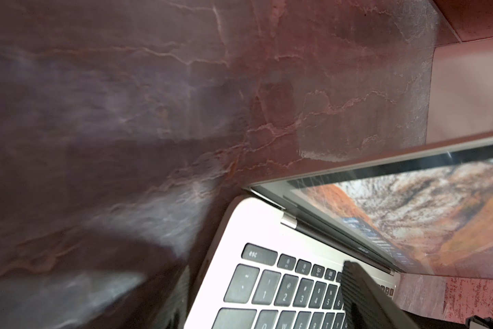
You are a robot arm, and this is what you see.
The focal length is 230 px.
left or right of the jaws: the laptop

Right.

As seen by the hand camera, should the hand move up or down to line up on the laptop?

Up.

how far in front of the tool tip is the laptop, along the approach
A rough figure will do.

Approx. 0.01 m.

